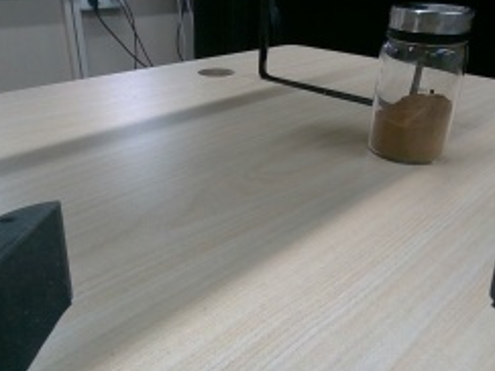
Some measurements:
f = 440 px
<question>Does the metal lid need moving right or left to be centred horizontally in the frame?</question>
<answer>left</answer>
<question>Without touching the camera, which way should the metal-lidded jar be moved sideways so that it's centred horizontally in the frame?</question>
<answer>left</answer>
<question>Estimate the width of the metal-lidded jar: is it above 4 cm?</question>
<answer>yes</answer>
